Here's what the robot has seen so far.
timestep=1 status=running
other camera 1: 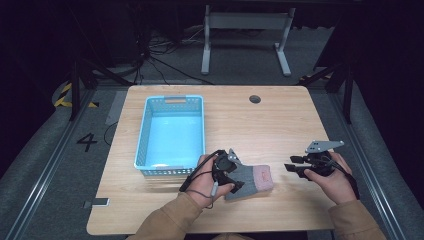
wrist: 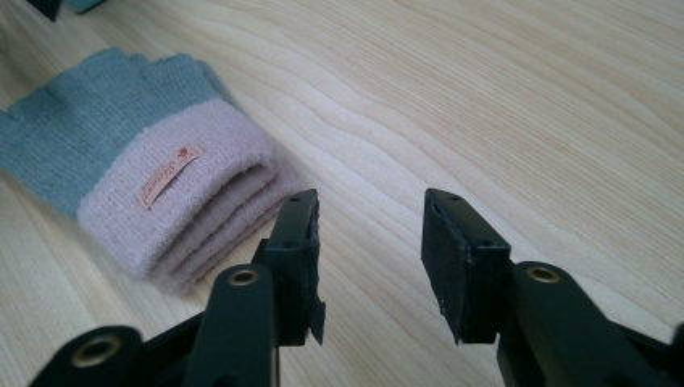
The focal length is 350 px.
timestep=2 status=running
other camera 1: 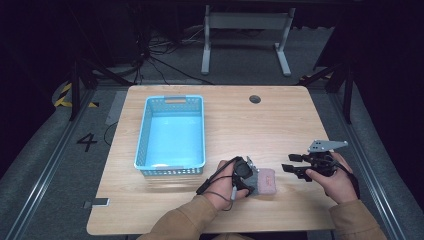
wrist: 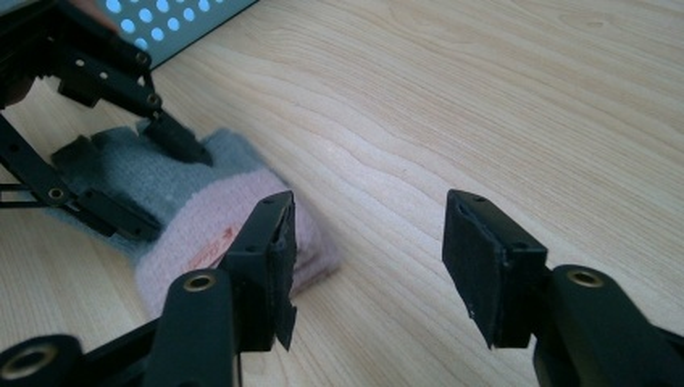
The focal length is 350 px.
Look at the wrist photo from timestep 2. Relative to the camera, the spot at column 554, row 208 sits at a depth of 176 mm.
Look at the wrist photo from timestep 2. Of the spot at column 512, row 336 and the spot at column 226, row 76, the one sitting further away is the spot at column 226, row 76.
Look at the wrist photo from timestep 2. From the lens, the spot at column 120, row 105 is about 183 mm away.
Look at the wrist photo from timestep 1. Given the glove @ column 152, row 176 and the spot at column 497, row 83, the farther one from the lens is the spot at column 497, row 83.
